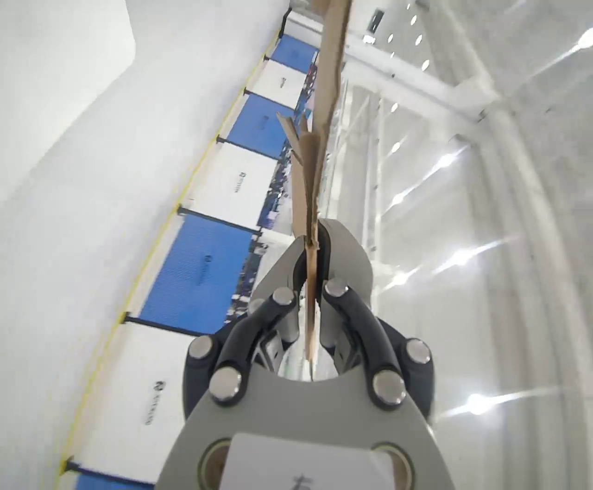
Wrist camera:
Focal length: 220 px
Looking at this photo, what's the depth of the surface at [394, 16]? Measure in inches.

The camera is 209.7 inches from the surface at [394, 16].

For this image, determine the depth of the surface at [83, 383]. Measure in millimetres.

About 1892 millimetres.

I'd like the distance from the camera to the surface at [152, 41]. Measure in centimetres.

The surface at [152, 41] sits about 156.9 centimetres away.

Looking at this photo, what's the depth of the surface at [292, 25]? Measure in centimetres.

Depth: 471.3 centimetres.

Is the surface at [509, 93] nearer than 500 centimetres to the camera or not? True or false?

True.

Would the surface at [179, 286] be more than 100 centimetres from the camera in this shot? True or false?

True.

